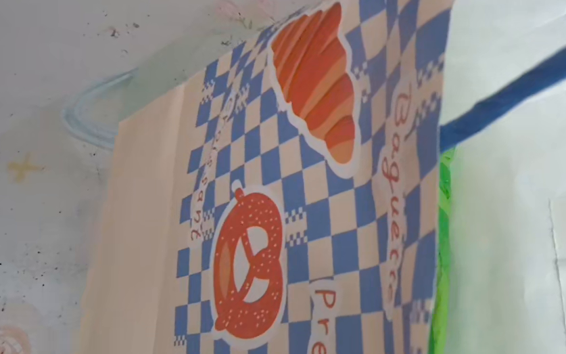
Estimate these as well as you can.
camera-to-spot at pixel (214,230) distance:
191 millimetres
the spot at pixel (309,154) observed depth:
149 millimetres
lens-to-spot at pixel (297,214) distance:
150 millimetres
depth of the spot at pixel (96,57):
478 millimetres
